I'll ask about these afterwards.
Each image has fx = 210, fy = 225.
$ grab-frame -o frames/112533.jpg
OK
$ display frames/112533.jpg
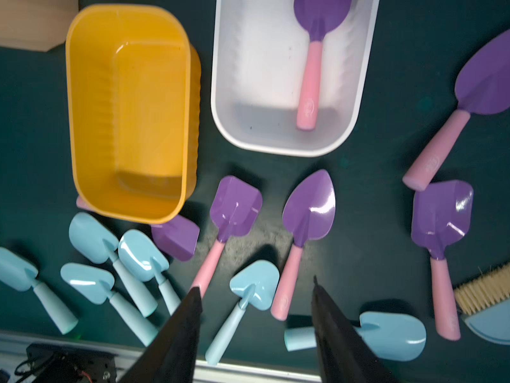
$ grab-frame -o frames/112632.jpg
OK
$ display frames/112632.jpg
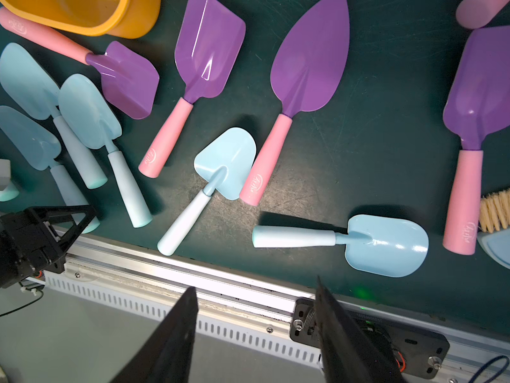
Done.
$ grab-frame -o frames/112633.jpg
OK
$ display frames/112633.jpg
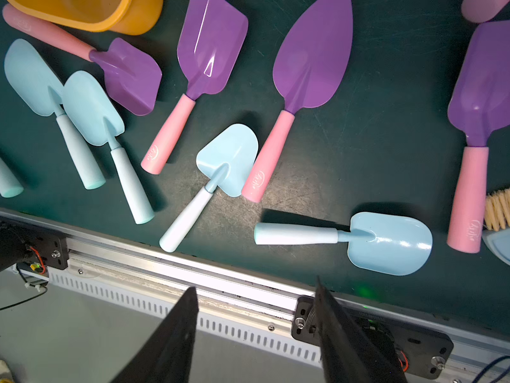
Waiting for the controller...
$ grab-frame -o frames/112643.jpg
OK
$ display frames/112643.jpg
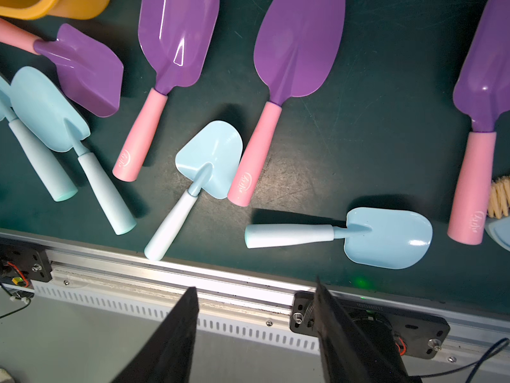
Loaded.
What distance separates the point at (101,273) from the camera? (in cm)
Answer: 36
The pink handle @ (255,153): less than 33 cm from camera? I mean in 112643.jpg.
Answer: Yes.
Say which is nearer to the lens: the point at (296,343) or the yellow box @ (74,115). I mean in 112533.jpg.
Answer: yellow box @ (74,115)
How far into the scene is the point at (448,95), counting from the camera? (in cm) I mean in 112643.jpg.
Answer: 19
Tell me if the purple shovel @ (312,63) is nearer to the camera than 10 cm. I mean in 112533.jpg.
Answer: No.
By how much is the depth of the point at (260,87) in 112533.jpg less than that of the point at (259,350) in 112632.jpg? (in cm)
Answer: 7
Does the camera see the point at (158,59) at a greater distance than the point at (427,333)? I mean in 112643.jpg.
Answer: No.
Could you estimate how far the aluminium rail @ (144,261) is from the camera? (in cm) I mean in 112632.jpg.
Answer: 36
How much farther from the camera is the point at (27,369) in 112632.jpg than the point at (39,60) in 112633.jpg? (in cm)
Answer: 26
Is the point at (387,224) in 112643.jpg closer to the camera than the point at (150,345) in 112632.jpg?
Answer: No.
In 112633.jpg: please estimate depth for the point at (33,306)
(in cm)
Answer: 46
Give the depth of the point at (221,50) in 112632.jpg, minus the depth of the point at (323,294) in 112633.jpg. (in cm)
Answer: 14
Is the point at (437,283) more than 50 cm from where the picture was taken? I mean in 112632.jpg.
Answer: No.
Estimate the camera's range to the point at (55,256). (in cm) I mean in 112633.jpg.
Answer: 38
